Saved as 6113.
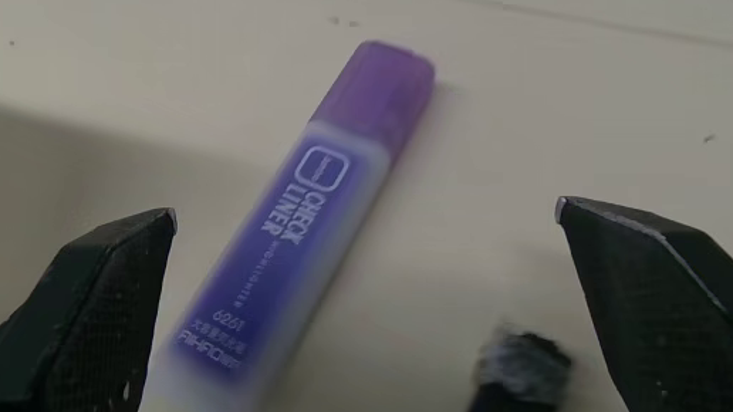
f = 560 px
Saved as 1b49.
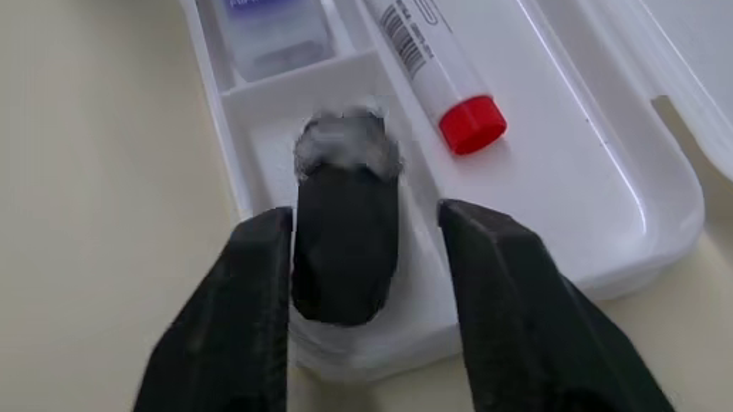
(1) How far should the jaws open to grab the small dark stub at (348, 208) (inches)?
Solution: 0.8
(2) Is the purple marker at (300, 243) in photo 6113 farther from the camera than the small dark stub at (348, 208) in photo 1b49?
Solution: yes
